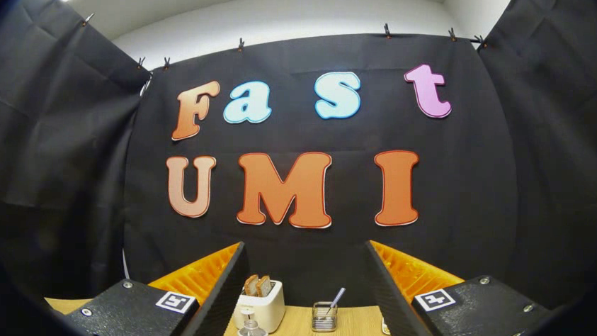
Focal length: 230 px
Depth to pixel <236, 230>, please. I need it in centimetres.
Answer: 81.2
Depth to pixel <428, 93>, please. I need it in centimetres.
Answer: 77.2
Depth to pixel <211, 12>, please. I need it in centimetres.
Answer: 171.9
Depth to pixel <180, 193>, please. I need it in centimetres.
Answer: 92.8
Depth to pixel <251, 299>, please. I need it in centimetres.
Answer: 51.6
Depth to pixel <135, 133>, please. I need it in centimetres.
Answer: 113.5
